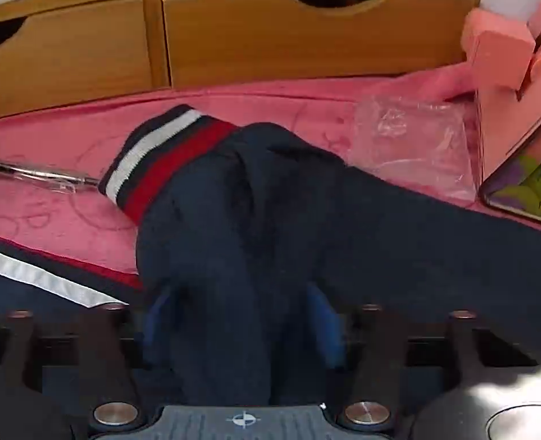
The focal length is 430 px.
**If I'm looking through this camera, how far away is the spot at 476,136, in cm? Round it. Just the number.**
25

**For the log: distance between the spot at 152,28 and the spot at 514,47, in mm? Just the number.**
217

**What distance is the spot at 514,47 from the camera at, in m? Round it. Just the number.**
0.20

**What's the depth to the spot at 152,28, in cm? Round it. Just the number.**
24

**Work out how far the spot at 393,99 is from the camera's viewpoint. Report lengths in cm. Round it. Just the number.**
28

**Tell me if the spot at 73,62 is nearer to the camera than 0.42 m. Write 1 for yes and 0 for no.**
1

